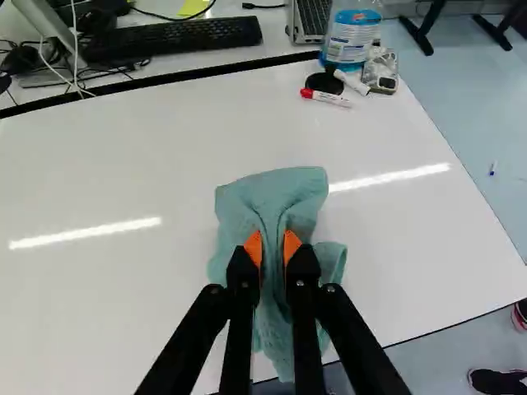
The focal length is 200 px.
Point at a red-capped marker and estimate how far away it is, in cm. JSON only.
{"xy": [308, 94], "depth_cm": 42.5}
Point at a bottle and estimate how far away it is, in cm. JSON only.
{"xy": [354, 24], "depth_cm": 37.4}
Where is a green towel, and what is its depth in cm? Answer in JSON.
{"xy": [273, 202], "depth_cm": 15.3}
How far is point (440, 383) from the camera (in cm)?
81.1
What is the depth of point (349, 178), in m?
0.354
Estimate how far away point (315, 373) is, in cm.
8.1
